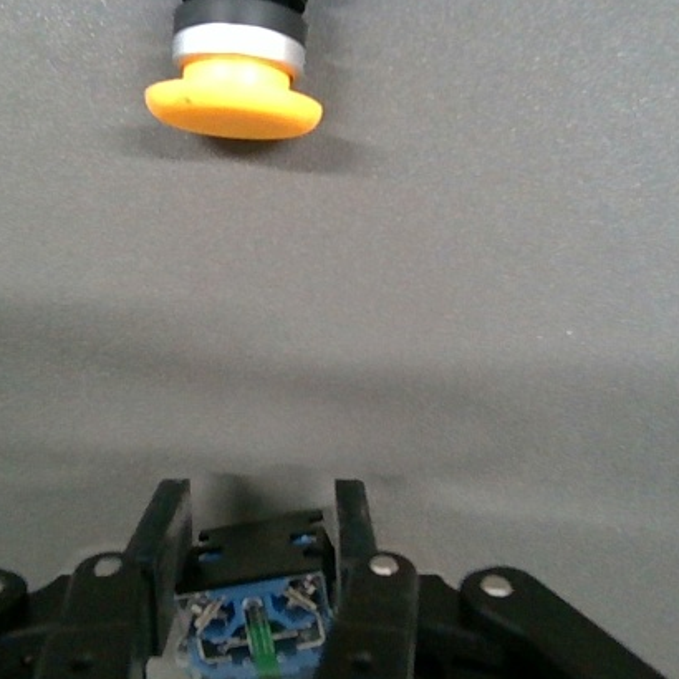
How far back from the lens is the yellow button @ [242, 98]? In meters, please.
0.132 m
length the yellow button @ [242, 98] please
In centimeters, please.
3.7 cm
